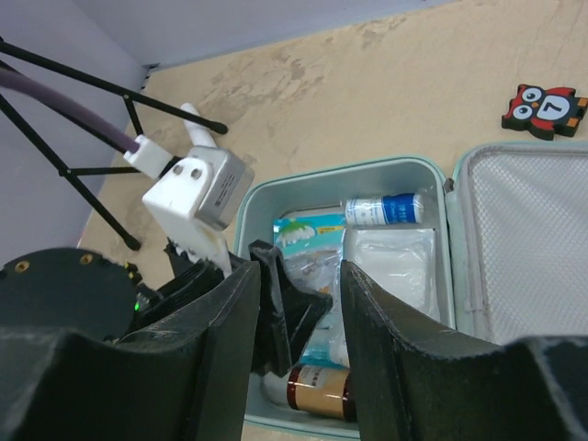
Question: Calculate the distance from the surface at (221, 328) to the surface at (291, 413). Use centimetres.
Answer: 30.4 centimetres.

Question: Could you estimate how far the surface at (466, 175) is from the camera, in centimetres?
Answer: 30.7 centimetres.

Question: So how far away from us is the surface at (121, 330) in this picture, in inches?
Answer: 5.4 inches.

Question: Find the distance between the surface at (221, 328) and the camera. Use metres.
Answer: 0.083 metres.

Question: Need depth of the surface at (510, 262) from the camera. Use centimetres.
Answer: 27.9 centimetres.

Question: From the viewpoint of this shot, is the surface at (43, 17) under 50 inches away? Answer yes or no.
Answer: Yes.

